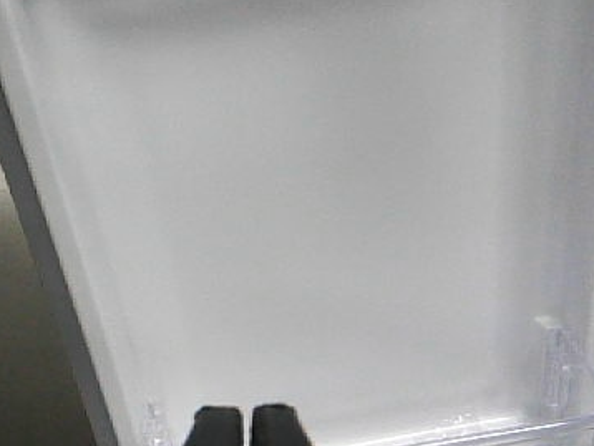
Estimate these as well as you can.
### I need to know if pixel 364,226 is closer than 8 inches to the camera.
No.

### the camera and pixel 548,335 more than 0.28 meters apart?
Yes.

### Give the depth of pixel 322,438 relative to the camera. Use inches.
22.2 inches.

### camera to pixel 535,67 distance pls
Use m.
0.452 meters.

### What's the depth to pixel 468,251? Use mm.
506 millimeters.

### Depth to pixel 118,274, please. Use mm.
455 millimeters.

